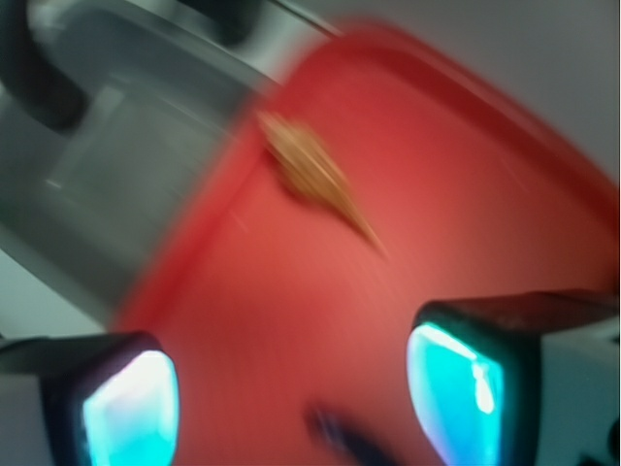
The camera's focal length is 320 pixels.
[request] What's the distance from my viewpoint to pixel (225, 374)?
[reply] 0.172 m.
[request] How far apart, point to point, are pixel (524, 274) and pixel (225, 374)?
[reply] 0.179 m.
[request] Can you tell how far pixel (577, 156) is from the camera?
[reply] 0.183 m.
